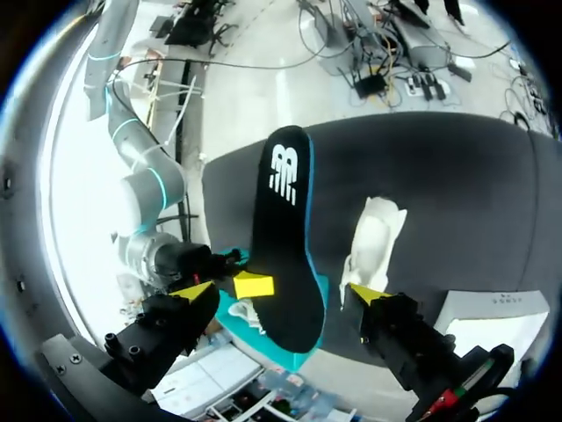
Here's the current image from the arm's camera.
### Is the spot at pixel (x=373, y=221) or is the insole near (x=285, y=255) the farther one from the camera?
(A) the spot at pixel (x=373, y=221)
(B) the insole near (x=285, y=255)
(A) the spot at pixel (x=373, y=221)

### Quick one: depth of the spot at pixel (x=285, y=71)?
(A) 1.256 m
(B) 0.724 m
(A) 1.256 m

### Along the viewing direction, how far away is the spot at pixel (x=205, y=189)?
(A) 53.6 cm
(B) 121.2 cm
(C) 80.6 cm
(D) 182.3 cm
(C) 80.6 cm

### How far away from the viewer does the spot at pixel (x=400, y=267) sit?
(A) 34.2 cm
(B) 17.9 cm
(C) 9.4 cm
(A) 34.2 cm

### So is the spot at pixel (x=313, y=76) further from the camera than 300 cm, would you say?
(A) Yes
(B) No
(B) No

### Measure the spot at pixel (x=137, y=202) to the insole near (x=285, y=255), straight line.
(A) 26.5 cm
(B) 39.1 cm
(A) 26.5 cm

